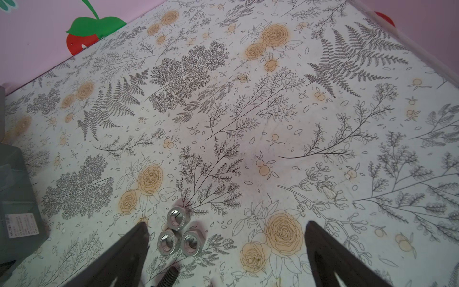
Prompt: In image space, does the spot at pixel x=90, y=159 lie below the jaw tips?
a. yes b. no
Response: b.

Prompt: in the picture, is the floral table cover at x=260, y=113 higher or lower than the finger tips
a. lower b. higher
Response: b.

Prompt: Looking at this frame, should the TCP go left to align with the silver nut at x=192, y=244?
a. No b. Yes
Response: b.

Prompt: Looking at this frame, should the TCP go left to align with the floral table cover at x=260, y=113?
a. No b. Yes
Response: a.

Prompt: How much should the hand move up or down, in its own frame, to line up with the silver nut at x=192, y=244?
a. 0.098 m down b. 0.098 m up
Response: a.

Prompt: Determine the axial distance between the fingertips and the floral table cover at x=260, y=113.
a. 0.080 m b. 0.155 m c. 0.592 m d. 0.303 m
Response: b.

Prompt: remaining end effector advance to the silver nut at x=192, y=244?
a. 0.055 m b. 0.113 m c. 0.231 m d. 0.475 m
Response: a.

